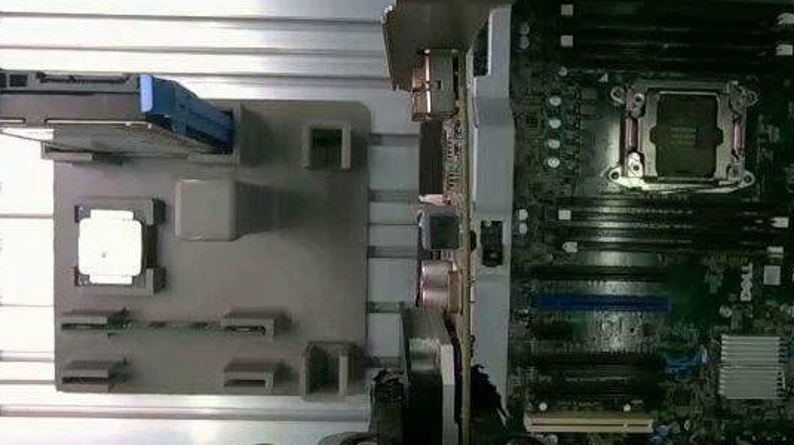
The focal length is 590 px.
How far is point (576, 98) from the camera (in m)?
0.397
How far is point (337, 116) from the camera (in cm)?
40.9
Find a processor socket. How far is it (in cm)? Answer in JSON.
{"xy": [681, 128], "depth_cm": 39.7}
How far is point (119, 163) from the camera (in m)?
0.404
